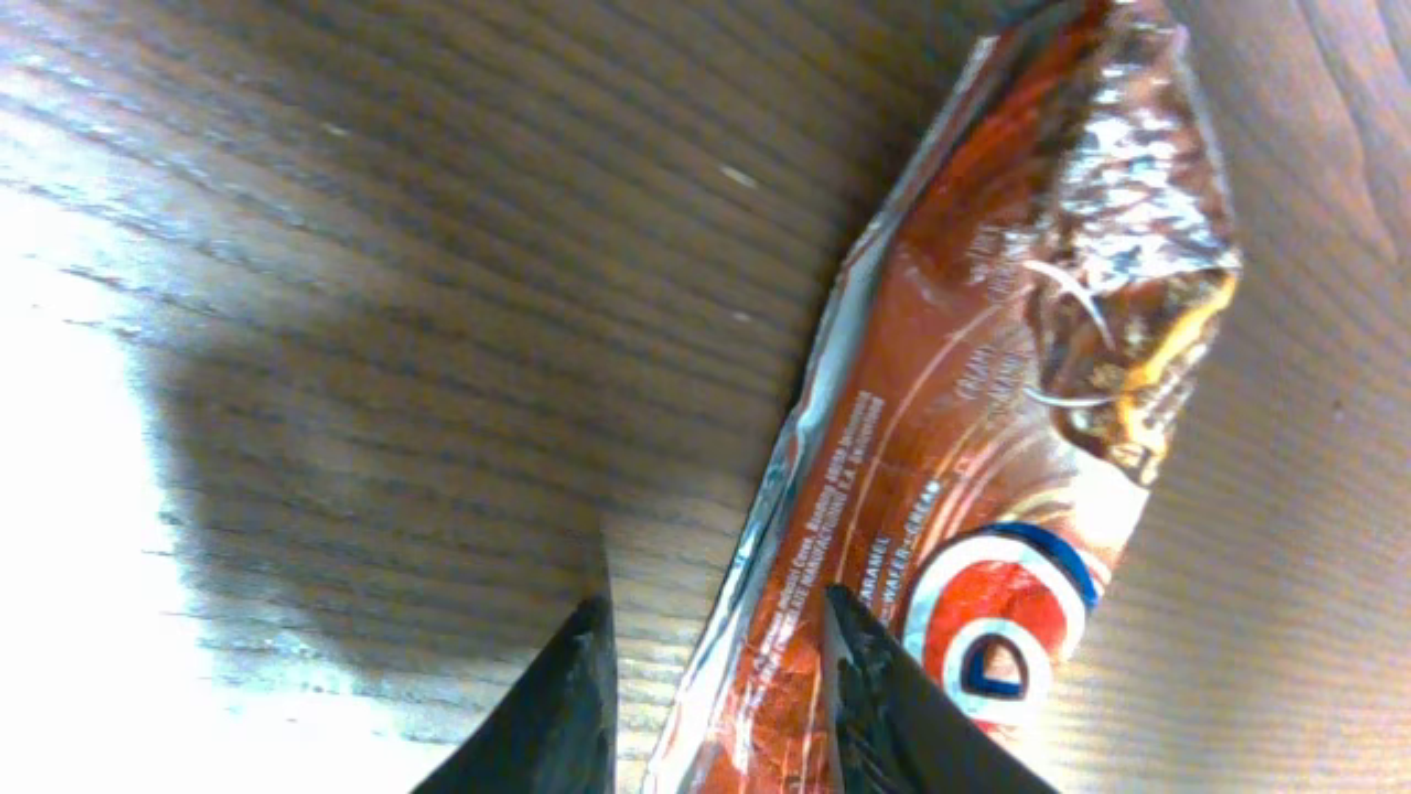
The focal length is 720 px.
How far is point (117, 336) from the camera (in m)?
0.068
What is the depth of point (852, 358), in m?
0.094
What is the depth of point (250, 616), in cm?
8.0
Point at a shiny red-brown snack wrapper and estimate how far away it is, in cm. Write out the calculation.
Pixel: (995, 398)
Opposite edges: (810, 359), (1145, 499)
Apparent span = √((1145 − 810)² + (499 − 359)²) = 363 px
True span ≈ 4.8 cm
Distance from the camera = focal length × true span / apparent span = 720 × 4.8 / 363 = 9.5 cm
